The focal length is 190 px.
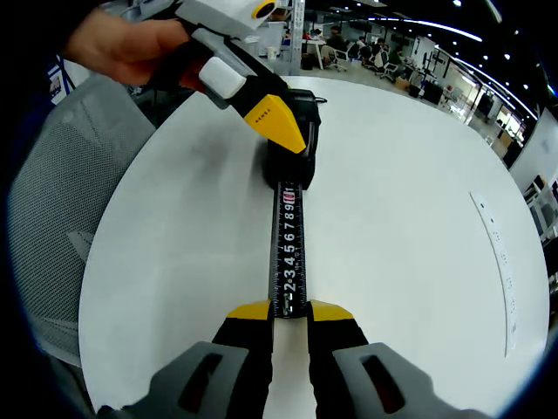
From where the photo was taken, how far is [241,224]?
165 millimetres

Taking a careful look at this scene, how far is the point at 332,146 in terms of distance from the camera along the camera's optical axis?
0.762 ft

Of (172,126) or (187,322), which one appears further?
(172,126)

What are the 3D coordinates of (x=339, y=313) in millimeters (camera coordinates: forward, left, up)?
(85, -28, -53)

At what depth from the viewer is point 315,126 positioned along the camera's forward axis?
14.2cm

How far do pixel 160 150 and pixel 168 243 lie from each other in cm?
17.6

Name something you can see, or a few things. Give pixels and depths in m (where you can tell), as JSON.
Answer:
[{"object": "blade", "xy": [288, 250], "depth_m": 0.130}, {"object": "mesh chair", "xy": [60, 175]}, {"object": "case", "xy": [290, 169], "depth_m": 0.167}]

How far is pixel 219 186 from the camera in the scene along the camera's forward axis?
19.0 centimetres

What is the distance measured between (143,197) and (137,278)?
10.5cm

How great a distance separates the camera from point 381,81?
3075mm

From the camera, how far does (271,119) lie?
120mm

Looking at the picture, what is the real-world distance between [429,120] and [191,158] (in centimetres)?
56.6

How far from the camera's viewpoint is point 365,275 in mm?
140

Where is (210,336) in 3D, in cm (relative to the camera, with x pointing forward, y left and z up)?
(11.0, 5.7, -9.3)

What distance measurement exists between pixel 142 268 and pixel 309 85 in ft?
1.627

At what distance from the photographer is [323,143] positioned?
9.24 inches

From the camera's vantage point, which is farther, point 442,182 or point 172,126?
point 172,126

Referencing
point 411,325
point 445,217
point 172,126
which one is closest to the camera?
point 411,325
